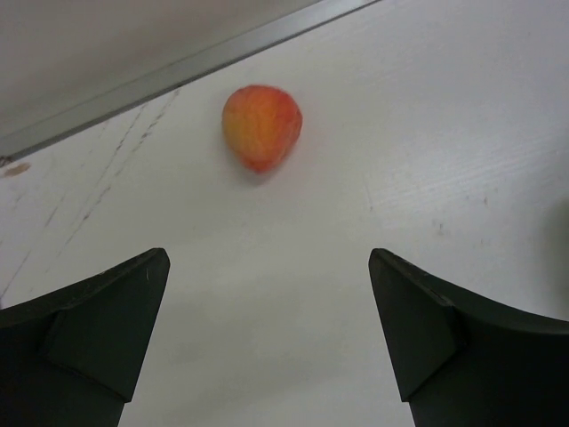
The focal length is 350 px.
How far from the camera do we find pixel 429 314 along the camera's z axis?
8.9 centimetres

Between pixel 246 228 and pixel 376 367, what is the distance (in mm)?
163

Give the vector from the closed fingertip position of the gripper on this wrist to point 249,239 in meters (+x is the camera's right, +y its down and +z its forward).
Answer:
(-0.021, 0.003, 0.164)

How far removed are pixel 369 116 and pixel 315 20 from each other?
0.345 feet

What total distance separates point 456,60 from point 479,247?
0.535ft

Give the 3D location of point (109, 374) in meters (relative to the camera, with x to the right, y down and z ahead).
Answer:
(-0.051, 0.047, 0.103)

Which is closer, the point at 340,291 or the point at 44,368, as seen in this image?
the point at 44,368

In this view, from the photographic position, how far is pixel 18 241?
13.73 inches

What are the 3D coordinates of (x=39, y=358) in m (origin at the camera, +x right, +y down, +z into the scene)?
(-0.052, 0.030, 0.074)

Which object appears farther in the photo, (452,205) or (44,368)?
(452,205)

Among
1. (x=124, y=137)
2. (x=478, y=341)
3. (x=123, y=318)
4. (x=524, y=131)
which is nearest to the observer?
(x=478, y=341)

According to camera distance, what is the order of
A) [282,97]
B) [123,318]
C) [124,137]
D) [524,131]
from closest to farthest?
[123,318]
[282,97]
[524,131]
[124,137]

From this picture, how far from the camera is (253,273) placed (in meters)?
0.310

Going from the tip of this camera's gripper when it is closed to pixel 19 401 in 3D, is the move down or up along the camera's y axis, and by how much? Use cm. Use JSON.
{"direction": "down", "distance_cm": 2.1}

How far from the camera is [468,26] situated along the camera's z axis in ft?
0.982

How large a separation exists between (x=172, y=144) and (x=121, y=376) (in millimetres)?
258

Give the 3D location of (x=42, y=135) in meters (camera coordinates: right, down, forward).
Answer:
(-0.242, -0.085, 0.352)

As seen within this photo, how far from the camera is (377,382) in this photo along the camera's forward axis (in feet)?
0.945

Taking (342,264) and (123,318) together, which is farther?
(342,264)

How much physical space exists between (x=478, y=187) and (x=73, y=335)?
0.304 m

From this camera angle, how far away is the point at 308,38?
1.051ft

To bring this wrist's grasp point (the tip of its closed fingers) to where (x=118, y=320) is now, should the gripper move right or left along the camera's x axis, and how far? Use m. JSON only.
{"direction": "left", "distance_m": 0.046}

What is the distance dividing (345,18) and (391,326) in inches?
11.68

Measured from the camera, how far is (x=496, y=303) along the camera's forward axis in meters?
0.085

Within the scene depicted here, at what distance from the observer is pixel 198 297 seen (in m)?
0.316

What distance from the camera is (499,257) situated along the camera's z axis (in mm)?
282

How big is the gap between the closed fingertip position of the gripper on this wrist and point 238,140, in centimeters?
14.2
